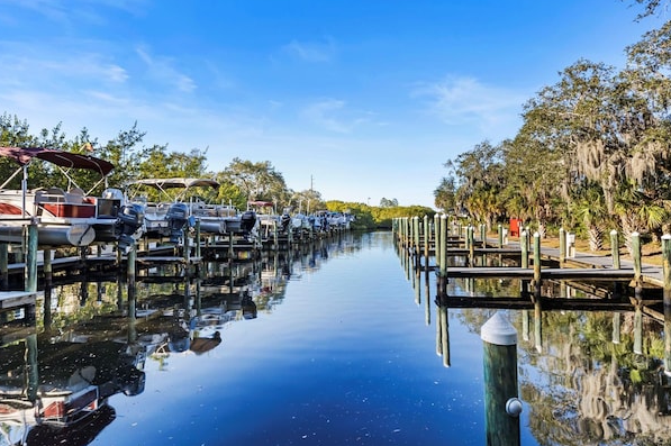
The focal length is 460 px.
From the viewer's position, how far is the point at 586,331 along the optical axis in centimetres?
872

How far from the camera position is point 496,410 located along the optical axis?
2.93m

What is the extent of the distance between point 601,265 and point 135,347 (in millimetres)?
12444

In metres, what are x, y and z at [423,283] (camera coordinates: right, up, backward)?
(3.00, -2.08, -15.69)

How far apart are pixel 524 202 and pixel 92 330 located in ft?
89.7

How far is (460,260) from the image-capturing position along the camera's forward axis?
2551 centimetres

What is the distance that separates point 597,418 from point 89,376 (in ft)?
20.3

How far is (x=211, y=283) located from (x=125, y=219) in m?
3.53

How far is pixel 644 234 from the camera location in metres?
17.8

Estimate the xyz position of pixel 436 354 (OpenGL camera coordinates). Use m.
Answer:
(1.60, -2.08, -7.25)

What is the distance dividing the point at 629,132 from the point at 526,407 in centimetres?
1555

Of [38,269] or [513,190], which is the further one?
[513,190]

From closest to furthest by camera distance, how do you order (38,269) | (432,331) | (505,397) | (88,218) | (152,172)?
(505,397) → (432,331) → (88,218) → (38,269) → (152,172)

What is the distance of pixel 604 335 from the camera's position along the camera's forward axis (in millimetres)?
8437

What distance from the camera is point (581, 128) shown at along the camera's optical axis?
18095 mm

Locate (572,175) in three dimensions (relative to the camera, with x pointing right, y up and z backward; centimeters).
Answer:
(1024, 204, -1964)

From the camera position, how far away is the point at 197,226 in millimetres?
19645

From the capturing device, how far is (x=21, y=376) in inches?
247

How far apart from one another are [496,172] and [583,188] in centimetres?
1724

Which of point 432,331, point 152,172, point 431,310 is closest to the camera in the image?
point 432,331

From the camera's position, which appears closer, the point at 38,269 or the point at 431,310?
the point at 431,310

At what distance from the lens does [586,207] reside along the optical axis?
19.1m

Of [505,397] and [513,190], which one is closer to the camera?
[505,397]
